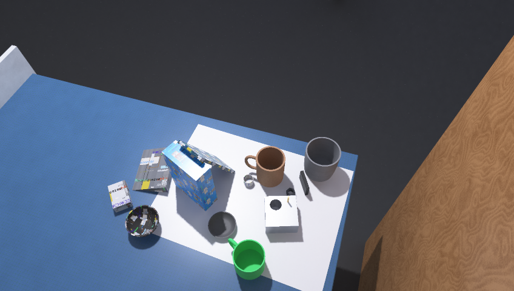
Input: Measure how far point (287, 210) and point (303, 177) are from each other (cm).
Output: 12.5
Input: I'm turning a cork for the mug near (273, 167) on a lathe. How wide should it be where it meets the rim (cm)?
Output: 7.8
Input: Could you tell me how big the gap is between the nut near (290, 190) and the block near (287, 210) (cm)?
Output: 1.7
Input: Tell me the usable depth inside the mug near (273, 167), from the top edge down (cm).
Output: 10.3
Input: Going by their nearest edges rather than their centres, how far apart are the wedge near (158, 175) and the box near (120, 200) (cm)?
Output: 0.9
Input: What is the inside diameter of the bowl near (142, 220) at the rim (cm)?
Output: 8.9
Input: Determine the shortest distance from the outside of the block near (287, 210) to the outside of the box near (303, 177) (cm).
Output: 4.1
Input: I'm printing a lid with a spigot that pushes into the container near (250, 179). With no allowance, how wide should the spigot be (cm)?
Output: 2.9
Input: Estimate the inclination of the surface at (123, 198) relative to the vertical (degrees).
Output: 90
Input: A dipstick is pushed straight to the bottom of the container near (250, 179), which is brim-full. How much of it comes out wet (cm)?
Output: 2.0
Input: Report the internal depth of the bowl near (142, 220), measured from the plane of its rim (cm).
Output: 3.8
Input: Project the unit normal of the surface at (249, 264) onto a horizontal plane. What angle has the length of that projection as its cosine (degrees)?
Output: 90
